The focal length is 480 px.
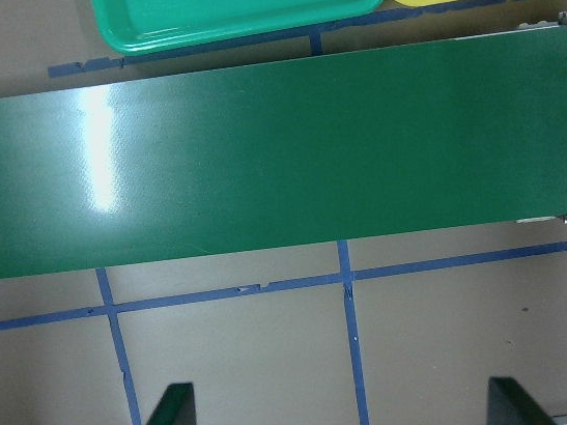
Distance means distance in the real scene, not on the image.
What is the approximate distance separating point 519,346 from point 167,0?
48.2cm

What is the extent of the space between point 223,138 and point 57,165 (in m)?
0.140

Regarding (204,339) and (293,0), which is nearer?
(293,0)

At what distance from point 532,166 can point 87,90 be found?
362 millimetres

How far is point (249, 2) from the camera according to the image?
42.9cm

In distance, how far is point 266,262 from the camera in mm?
481

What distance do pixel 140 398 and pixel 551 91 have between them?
19.51 inches

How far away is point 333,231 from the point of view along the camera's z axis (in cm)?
39.7

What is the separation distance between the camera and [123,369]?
517mm

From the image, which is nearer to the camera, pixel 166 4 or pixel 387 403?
pixel 166 4

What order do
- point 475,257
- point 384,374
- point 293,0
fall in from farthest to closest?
point 384,374 > point 475,257 > point 293,0

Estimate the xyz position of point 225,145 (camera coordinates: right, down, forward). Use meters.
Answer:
(-0.047, -0.054, 0.392)

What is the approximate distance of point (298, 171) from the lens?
0.391m

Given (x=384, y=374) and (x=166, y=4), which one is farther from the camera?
(x=384, y=374)

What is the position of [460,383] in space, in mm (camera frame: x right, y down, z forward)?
(187, 180, 497)

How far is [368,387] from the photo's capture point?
0.504 m

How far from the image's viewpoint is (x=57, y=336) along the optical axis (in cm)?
51.3

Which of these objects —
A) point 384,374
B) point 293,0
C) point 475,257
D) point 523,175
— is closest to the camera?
point 523,175

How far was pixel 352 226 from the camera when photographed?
15.57 inches

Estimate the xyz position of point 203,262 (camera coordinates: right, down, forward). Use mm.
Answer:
(-80, 50, 485)

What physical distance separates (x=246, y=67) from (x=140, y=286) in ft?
0.821

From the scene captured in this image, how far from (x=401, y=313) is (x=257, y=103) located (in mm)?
258

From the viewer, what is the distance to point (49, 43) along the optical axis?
0.453m
